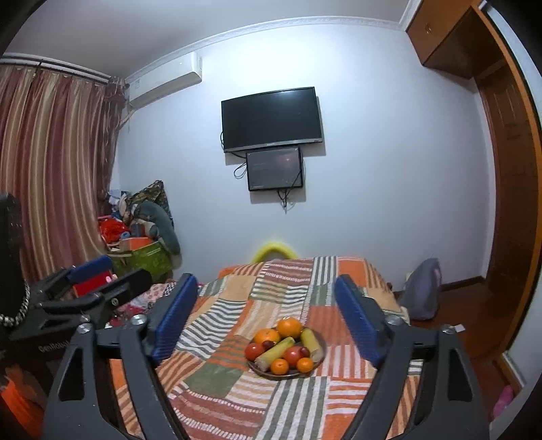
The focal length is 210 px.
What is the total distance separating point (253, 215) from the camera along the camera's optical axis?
1.60 metres

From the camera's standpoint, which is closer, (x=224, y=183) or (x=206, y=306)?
(x=206, y=306)

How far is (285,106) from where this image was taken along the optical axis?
1325mm

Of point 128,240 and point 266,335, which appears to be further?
point 128,240

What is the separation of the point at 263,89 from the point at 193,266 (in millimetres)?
1641

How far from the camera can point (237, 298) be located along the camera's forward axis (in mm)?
712

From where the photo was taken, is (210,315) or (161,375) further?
(210,315)

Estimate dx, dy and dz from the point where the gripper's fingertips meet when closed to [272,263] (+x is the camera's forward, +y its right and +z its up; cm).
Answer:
(76.1, 2.9, -13.0)

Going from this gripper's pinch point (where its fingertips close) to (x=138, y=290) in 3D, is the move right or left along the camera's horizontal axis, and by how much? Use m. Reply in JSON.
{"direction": "left", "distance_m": 0.088}

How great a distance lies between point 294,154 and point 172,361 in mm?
1343

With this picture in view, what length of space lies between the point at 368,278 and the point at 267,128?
117.8 centimetres

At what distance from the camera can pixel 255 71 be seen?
137.5 centimetres

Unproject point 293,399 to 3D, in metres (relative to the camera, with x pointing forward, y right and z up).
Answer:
(0.291, 0.054, -0.331)

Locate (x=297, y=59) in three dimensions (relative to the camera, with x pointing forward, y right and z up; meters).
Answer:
(1.280, 0.263, 1.323)

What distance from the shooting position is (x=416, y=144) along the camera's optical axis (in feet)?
3.95

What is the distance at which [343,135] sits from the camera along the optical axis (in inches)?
52.72

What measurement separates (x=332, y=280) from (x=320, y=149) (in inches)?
40.02

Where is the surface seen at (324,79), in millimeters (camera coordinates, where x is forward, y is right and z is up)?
(1275, 454, 1117)

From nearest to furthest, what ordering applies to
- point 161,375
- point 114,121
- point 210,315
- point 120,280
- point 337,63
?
point 120,280, point 161,375, point 210,315, point 337,63, point 114,121

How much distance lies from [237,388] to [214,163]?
5.091ft

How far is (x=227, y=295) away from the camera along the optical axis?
0.74m

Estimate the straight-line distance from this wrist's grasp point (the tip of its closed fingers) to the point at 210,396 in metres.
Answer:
0.37

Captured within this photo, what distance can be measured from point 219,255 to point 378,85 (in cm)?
192.5

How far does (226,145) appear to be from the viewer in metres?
1.48

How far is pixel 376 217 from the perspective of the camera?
1.39m

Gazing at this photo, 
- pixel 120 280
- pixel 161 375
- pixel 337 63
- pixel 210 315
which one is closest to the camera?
pixel 120 280

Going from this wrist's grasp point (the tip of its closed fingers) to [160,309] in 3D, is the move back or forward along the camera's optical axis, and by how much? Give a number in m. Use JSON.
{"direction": "back", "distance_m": 0.048}
